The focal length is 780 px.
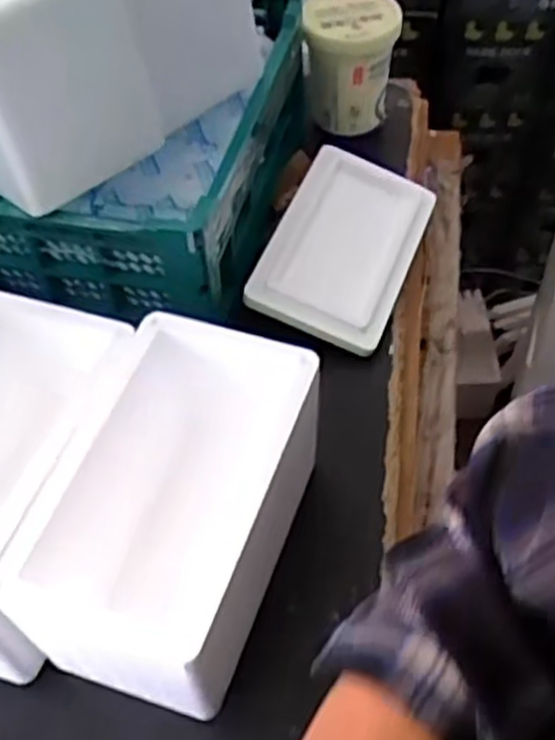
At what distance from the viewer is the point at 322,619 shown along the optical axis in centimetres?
62.3

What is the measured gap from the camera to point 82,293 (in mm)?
786

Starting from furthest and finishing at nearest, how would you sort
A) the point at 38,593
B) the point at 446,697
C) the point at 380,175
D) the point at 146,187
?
the point at 380,175 → the point at 146,187 → the point at 38,593 → the point at 446,697

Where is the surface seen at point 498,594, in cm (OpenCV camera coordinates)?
(9.3, 9.4, 31.4)

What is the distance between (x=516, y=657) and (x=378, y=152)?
721 mm

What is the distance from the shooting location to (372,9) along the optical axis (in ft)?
3.039

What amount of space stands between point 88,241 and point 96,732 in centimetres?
41.0

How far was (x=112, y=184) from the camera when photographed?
785mm

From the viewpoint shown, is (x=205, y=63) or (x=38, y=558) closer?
(x=38, y=558)

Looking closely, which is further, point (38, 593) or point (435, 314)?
point (435, 314)

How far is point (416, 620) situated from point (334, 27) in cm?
77.6

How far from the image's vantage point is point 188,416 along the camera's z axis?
2.024 feet

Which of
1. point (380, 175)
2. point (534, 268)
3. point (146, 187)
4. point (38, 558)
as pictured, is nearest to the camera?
point (38, 558)

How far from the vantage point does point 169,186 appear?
0.793 meters

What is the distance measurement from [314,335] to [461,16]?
2.306ft

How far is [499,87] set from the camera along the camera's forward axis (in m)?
1.324

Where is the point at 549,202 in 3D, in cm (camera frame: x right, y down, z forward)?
(50.5, -30.5, 145.6)

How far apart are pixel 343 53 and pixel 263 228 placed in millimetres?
215

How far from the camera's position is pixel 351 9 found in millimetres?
929

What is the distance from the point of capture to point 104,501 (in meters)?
0.610

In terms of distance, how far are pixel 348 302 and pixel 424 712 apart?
538 mm

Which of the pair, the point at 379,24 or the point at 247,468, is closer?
the point at 247,468

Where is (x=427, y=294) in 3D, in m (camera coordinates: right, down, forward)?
(0.200, -0.096, 1.039)
